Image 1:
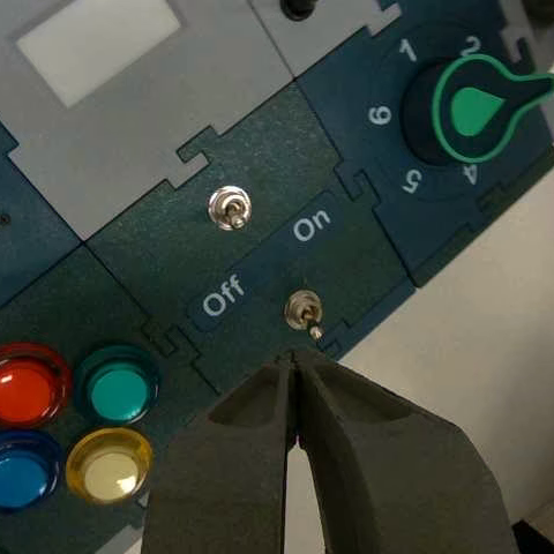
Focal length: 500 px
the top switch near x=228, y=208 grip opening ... 17 mm
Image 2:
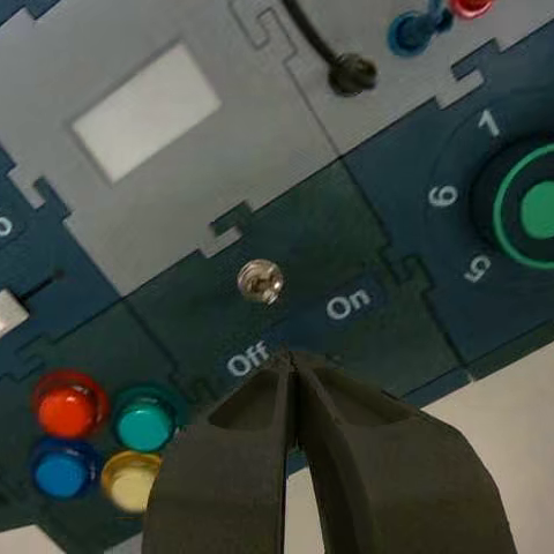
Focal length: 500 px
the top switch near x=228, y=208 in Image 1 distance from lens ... 192 mm
